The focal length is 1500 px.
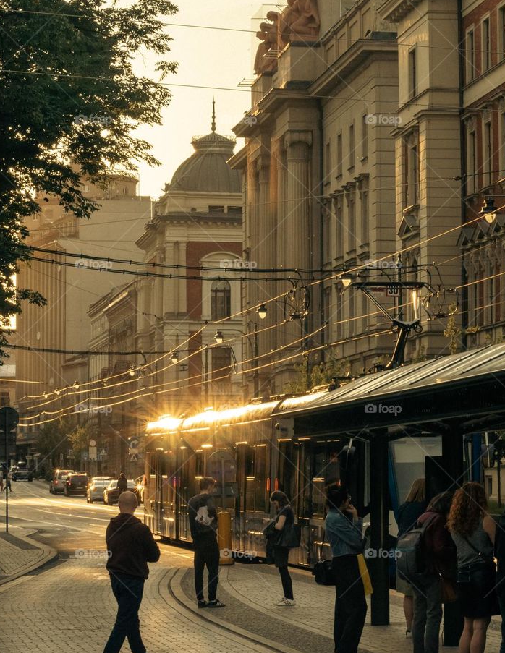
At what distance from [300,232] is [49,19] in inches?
1690

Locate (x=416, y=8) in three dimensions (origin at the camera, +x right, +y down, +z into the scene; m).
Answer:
(5.91, -11.48, 54.55)

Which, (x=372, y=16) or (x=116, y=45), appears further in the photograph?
(x=372, y=16)

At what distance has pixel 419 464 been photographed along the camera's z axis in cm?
2561

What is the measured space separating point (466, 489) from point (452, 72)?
4097 cm

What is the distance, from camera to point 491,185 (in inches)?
1918

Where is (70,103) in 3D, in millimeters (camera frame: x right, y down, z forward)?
(-3604, -4426, 29770)

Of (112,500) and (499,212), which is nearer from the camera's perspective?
(499,212)

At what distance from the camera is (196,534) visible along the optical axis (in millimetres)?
21066

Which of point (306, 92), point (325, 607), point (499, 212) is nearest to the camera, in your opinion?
point (325, 607)

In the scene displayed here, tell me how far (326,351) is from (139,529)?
52547 mm

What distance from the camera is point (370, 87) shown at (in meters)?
62.4

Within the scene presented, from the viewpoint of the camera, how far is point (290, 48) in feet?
241

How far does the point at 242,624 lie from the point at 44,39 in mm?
14437

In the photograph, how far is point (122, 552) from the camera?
13.8 metres

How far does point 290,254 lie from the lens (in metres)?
72.2

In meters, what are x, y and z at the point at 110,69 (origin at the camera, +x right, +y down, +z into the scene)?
(-3.14, -5.68, 33.21)

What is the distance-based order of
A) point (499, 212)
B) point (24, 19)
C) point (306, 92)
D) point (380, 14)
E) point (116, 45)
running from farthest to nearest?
point (306, 92)
point (380, 14)
point (499, 212)
point (116, 45)
point (24, 19)

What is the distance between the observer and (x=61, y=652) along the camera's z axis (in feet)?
51.6

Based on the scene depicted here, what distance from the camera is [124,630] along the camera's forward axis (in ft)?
45.2

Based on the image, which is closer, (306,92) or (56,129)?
(56,129)

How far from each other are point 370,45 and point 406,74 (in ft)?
18.8

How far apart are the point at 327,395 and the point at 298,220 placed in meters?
50.3
